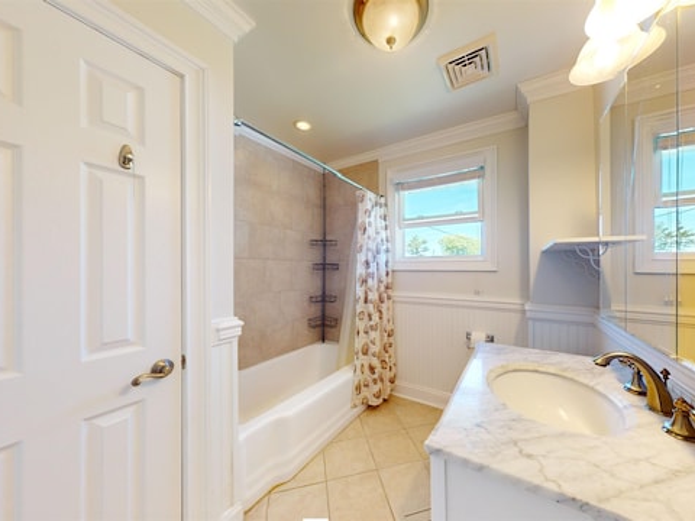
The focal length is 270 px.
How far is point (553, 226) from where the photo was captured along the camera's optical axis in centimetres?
148

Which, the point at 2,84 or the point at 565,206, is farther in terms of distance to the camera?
the point at 565,206

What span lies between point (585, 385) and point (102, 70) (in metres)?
1.89

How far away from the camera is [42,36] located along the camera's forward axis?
0.82 metres

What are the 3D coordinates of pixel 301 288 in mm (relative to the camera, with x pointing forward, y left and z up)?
(2617, 380, -267)

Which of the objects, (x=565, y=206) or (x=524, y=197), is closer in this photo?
(x=565, y=206)

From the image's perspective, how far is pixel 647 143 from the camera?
2.85ft

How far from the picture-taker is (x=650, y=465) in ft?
1.59

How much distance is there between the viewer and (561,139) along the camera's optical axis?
1459mm

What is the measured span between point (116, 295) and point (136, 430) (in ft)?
1.50

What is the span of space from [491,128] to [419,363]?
1907 millimetres

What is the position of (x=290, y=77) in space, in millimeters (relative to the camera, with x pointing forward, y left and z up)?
(1575, 293, 1037)

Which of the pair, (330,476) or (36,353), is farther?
(330,476)

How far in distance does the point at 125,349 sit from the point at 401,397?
1960mm

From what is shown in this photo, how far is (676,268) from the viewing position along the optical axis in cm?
71

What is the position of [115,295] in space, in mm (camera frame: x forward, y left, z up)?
(936, 709, -112)

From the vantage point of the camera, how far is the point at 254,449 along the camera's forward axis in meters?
1.35

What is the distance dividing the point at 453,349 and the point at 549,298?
77 cm

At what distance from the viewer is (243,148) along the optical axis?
6.93 ft

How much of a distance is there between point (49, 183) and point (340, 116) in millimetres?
1573

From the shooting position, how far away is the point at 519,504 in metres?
0.50

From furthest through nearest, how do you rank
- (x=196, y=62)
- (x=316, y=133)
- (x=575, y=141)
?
(x=316, y=133), (x=575, y=141), (x=196, y=62)

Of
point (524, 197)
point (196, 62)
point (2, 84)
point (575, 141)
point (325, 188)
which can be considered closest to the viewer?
point (2, 84)
